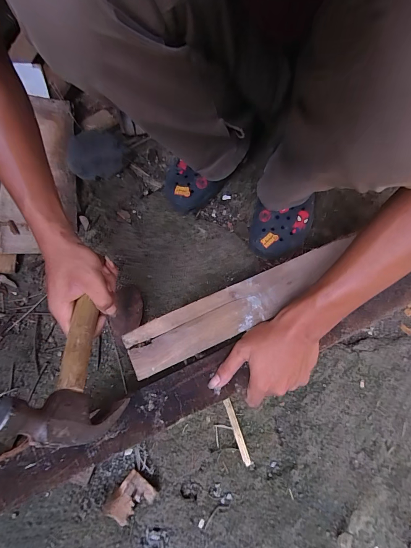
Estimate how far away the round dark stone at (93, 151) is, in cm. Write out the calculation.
Edge pixels: (67, 154), (126, 154)
Physical size ≈ 11.7 cm
Size in the image = 126 − 67 = 59 px
Focal length ≈ 290 px
Distance = focal length × physical size ÷ size in the image = 290 × 11.7 ÷ 59 = 57.5 cm
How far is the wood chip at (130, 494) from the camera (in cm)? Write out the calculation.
Edge pixels: (146, 479), (112, 519)
Physical size ≈ 7.4 cm
Size in the image = √((146 − 112)² + (519 − 479)²) = 52 px
Distance = focal length × physical size ÷ size in the image = 290 × 7.4 ÷ 52 = 41.3 cm
